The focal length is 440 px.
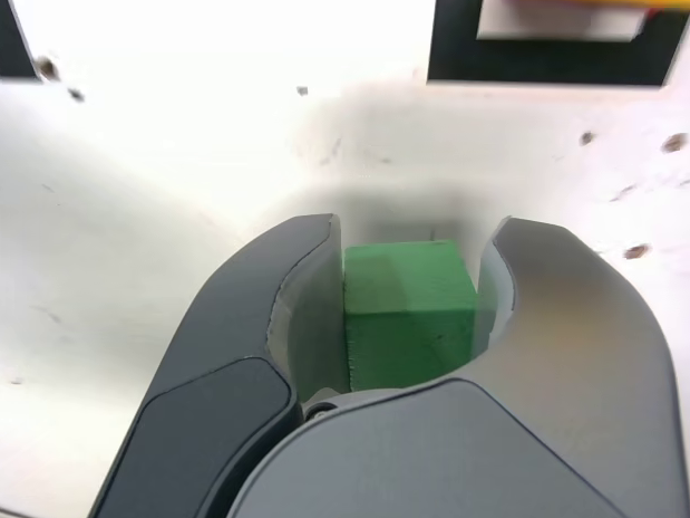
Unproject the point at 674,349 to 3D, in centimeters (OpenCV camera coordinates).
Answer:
(19.0, 5.2, 25.2)

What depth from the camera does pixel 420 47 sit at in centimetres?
17.5

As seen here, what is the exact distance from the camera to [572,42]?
6.79 inches

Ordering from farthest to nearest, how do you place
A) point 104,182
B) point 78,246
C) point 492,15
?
point 78,246 → point 104,182 → point 492,15

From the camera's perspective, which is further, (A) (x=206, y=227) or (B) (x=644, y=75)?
(A) (x=206, y=227)

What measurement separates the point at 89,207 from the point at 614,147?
0.253 metres

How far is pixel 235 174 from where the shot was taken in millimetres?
207

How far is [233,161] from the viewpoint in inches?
8.02

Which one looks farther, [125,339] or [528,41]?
[125,339]

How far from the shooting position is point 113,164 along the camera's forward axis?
0.207 m

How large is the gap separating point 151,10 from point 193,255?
0.115 metres

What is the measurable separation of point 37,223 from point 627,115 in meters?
0.290

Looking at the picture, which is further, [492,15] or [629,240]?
[629,240]

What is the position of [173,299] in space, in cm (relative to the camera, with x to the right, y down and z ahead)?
(-9.9, 2.3, 24.9)

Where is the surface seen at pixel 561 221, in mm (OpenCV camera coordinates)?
(105, -18, 213)

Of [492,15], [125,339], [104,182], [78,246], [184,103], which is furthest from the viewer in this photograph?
[125,339]

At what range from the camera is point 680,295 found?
0.763 feet

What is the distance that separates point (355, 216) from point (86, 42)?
0.138 metres

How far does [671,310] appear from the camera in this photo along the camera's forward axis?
0.780ft

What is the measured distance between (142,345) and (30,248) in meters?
0.083

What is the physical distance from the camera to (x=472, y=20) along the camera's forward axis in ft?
0.557

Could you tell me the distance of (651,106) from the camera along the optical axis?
0.184 metres

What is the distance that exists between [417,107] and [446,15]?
36 millimetres
